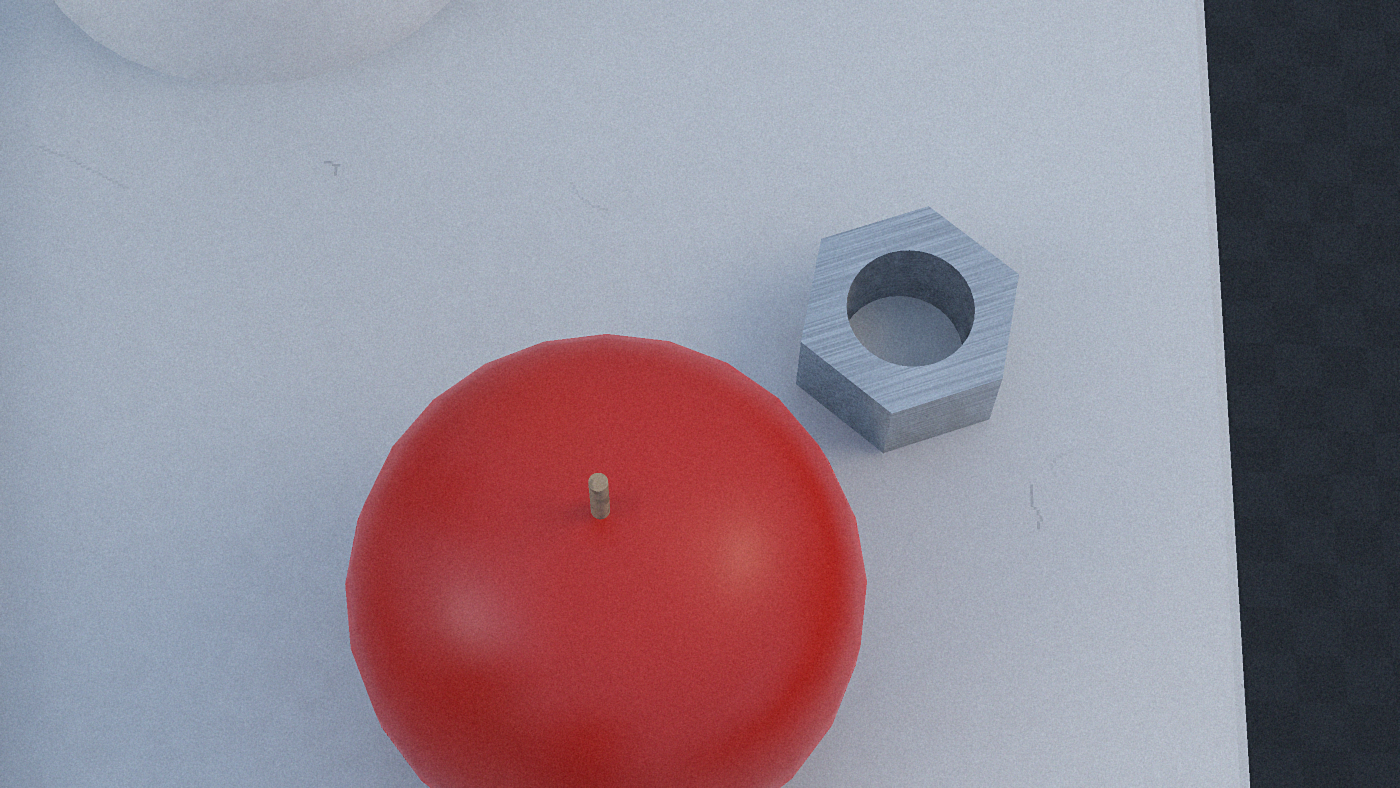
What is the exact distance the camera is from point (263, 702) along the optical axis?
36.3 cm

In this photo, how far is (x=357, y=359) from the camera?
1.266 feet

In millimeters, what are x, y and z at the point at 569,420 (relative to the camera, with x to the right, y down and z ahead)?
(-17, 4, 311)

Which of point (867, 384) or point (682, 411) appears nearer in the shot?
point (682, 411)

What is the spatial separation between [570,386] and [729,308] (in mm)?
79

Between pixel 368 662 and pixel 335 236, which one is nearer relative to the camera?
pixel 368 662

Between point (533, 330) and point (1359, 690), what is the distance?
2.260 feet

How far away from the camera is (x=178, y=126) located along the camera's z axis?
0.403 meters

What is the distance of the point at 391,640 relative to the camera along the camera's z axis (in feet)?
1.022

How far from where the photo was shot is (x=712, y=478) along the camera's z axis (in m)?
0.308

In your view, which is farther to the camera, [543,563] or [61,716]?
[61,716]

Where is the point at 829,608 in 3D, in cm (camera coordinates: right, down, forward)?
(1.7, 2.9, 31.5)

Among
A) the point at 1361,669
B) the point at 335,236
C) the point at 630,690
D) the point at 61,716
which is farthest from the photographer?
the point at 1361,669

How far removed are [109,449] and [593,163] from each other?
0.307 ft

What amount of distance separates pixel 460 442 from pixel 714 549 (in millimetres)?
38

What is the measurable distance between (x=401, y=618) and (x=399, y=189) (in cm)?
11.0

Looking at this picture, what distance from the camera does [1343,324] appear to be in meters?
1.057

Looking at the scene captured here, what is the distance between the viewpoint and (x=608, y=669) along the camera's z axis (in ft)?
0.984

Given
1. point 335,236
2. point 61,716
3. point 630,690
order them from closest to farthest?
point 630,690 < point 61,716 < point 335,236

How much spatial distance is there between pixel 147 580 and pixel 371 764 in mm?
47

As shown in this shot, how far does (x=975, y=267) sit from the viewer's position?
375 mm

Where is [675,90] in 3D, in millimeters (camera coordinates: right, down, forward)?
(-4, -53, 406)

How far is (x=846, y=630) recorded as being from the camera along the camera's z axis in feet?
1.047
